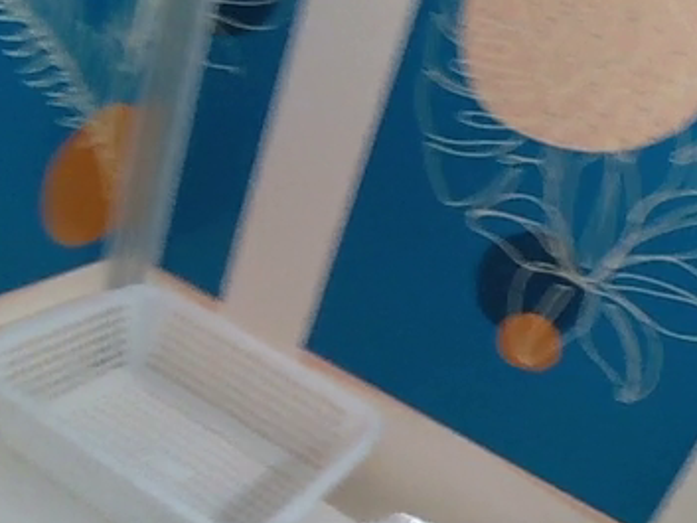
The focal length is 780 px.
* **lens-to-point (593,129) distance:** 67.6 cm
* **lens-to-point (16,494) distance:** 74.7 cm
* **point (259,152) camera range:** 85.0 cm
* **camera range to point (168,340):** 94.2 cm
